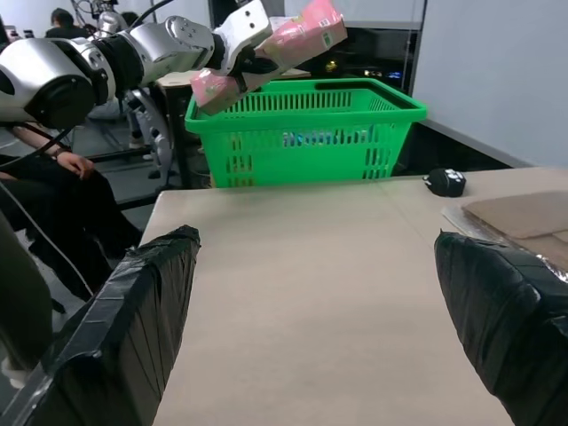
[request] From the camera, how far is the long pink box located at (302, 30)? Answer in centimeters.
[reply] Around 51.0 cm.
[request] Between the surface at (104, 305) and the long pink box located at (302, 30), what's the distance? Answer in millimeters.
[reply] Around 535 mm.
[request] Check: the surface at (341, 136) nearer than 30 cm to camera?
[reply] No.
